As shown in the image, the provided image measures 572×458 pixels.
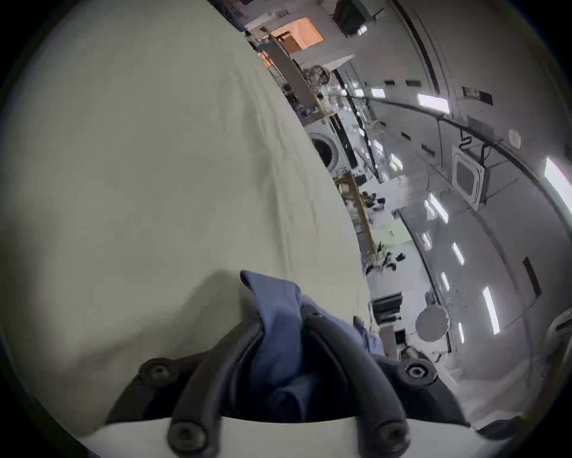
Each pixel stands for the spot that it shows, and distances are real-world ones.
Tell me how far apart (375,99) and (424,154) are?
3662 mm

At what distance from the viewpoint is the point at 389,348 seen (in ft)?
8.59

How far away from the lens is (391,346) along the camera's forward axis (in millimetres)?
2633

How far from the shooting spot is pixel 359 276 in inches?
30.59

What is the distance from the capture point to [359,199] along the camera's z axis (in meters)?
1.84

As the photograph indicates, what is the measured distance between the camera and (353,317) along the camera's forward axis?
0.43 meters

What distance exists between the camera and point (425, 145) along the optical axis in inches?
222.49

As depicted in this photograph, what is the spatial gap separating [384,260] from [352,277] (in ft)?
13.30

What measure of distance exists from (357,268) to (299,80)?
59.62 inches

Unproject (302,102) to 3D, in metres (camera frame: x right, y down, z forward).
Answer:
(0.153, -1.192, 1.298)

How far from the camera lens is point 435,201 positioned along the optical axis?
165.14 inches

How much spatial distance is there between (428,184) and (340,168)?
279.35 inches

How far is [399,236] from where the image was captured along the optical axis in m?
4.88

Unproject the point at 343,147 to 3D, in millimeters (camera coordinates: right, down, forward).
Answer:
(533, -767, 1421)

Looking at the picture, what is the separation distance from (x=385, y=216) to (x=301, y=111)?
716.4 cm

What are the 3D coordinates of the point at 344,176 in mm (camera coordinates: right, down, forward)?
(641, -575, 1732)

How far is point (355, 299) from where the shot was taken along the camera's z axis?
0.52 meters

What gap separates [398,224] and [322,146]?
5.29m
